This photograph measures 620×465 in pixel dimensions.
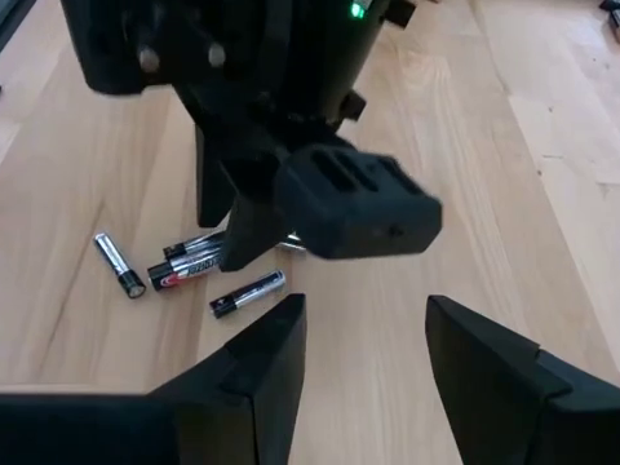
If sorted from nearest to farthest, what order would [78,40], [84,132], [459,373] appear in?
[459,373] < [78,40] < [84,132]

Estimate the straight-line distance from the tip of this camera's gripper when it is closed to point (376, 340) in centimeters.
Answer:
12.8

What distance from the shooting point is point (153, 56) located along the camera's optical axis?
0.120 meters

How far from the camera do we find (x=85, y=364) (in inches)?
8.23

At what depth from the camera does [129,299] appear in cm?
23.0

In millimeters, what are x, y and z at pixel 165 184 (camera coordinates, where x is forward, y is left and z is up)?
(277, 94, 32)

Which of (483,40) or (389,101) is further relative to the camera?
(483,40)

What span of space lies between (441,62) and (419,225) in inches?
12.06

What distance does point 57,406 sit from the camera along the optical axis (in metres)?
0.035

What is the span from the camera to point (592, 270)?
0.871ft

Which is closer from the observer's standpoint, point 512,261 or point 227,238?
point 227,238

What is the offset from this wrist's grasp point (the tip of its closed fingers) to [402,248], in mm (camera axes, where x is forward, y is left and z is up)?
(27, -15, 14)

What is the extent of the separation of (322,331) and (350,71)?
135 mm

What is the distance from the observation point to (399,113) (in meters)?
0.338

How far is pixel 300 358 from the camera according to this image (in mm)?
91

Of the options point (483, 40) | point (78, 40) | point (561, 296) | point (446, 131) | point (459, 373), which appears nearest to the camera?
point (459, 373)

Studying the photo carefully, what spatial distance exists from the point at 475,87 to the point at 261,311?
0.282m

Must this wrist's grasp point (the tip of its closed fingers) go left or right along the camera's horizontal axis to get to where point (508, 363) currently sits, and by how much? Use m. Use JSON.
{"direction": "right", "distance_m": 0.017}

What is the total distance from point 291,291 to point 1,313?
0.150 meters

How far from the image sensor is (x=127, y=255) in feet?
0.804

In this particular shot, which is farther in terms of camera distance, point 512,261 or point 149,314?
point 512,261

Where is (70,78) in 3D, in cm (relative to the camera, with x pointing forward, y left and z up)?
(32.8, 18.4, 11.9)

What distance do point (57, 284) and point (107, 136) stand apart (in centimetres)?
11.6

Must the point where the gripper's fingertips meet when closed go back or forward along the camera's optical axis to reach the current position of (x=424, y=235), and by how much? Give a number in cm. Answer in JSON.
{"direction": "forward", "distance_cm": 3.0}

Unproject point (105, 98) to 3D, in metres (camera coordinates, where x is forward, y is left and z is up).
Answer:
(0.317, 0.152, 0.100)

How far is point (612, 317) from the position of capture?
9.71 inches

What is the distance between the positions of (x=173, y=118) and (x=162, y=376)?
0.189 meters
